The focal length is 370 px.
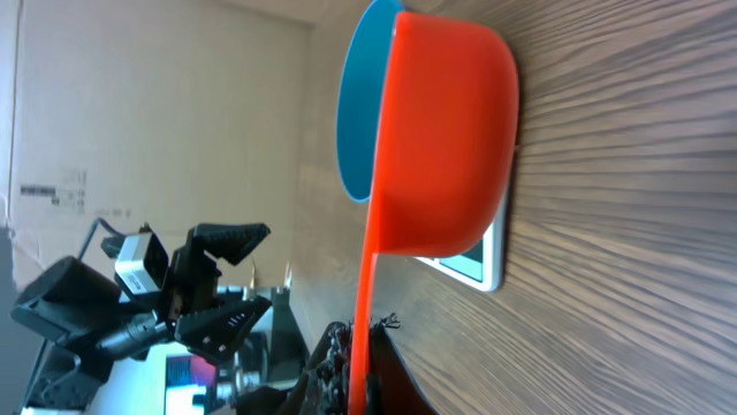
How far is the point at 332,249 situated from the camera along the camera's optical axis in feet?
2.45

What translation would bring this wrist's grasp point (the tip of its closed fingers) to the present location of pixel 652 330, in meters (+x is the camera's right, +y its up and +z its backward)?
(0.150, -0.030, -0.099)

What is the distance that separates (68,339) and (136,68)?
0.73 m

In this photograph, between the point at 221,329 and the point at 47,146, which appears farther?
the point at 47,146

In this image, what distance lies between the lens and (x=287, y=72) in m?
1.01

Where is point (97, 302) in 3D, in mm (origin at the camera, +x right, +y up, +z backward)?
(-264, -96, -365)

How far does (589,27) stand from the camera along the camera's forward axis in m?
0.24

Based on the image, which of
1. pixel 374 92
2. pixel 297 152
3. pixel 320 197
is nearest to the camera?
pixel 374 92

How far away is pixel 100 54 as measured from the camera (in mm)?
849

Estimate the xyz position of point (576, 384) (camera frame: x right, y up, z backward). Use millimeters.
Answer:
(132, -112, -231)

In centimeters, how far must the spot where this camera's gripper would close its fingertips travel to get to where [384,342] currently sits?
1.6

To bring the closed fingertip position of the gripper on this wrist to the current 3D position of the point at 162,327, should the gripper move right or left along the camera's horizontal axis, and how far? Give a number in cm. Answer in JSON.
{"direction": "left", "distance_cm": 20.2}

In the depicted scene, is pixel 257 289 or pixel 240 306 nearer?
pixel 240 306

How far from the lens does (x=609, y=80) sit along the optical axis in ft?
0.73

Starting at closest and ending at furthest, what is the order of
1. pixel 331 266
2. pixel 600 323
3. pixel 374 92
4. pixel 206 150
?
pixel 600 323 < pixel 374 92 < pixel 331 266 < pixel 206 150

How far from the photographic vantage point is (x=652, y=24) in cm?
20.2

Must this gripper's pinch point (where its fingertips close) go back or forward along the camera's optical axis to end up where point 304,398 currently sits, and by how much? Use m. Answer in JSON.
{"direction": "back", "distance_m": 0.035}

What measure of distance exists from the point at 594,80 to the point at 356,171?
21.1cm

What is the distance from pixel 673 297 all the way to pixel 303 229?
2.919ft

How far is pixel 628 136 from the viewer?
211 mm

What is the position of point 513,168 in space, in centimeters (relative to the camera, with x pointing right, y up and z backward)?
(11.7, 2.9, -29.5)

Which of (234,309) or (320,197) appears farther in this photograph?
(320,197)

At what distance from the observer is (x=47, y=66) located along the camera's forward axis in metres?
0.82

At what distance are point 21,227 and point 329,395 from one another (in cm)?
116.4

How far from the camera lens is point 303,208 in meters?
1.03

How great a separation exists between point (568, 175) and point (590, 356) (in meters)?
0.11

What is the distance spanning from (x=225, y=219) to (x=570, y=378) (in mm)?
968
